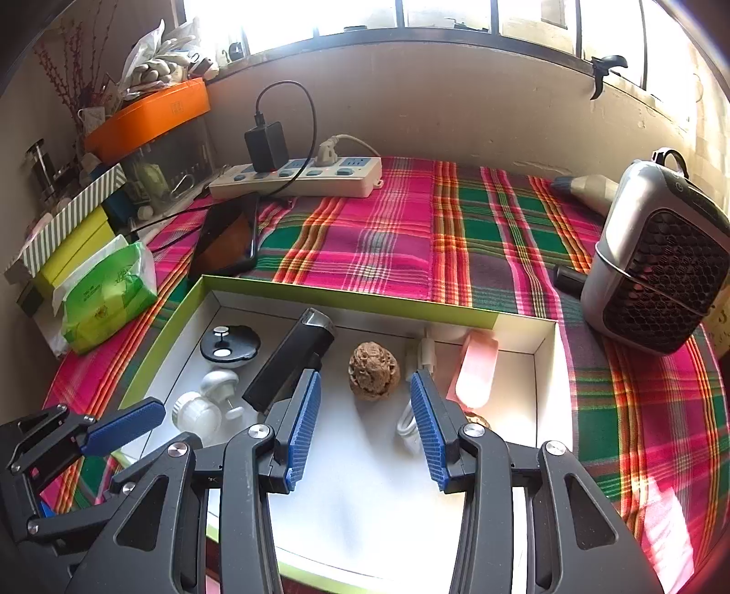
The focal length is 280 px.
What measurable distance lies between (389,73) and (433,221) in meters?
0.274

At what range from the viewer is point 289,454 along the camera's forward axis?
0.072 metres

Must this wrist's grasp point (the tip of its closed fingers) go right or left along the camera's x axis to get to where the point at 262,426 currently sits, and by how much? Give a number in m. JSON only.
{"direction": "left", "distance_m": 0.033}

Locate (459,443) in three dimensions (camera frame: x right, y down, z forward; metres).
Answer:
(0.029, 0.042, 0.075)

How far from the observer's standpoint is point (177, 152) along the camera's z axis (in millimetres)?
375

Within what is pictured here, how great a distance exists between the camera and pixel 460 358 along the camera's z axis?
0.154 m

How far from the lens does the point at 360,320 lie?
17.3cm

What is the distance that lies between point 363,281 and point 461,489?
16.9cm

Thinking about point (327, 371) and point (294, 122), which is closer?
point (327, 371)

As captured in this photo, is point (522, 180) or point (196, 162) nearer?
point (522, 180)

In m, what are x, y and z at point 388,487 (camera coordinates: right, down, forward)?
(0.013, 0.091, 0.120)

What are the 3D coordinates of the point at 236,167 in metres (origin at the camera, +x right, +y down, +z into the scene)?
(-0.209, -0.229, 0.390)

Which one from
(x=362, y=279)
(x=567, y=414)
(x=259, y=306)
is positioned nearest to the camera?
(x=567, y=414)

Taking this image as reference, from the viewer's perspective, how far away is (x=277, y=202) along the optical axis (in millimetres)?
324

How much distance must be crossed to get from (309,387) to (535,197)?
0.358m

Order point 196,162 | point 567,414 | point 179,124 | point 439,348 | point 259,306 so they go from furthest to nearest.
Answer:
point 196,162, point 179,124, point 259,306, point 439,348, point 567,414

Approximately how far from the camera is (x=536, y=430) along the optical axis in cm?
12.6

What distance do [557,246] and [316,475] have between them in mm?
288

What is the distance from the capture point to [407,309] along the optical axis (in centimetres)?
15.5

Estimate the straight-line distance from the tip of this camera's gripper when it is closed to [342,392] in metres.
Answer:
0.034

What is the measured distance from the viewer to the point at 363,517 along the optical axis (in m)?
0.111

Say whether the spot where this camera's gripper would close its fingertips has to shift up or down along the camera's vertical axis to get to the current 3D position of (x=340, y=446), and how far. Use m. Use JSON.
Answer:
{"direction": "down", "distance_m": 0.038}

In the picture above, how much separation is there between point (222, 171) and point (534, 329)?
1.929 ft

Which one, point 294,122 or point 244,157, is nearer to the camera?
point 294,122

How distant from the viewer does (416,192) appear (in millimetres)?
311

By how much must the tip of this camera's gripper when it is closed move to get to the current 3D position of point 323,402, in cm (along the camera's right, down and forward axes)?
(-2.4, 1.8, 2.5)

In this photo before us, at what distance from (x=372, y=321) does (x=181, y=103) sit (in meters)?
0.490
